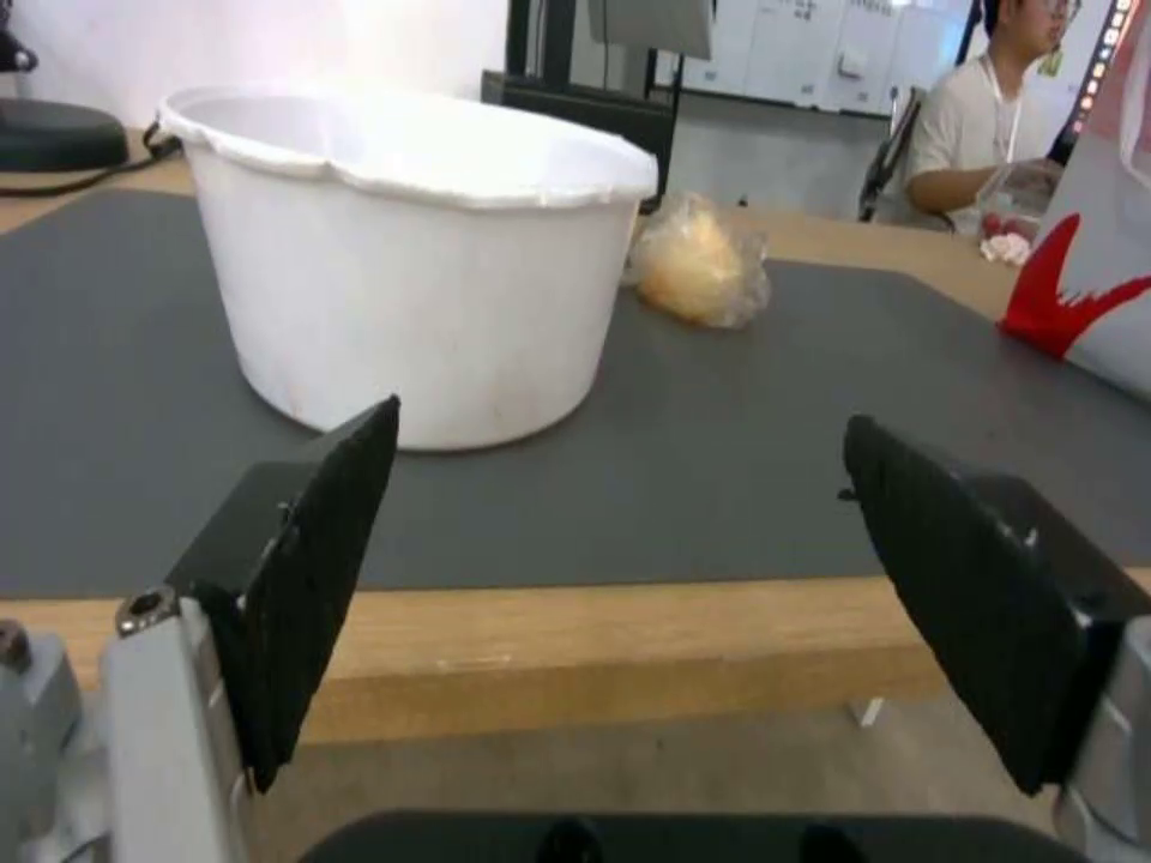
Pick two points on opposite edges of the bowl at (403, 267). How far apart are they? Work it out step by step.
Real size ≈ 17.3 cm
Edge pixels: (203, 227), (611, 310)
Size in pixels = √((611 - 203)² + (310 - 227)²) = 416 px
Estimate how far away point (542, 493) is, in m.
0.24
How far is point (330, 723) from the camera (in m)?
0.17
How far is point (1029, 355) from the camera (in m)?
0.47
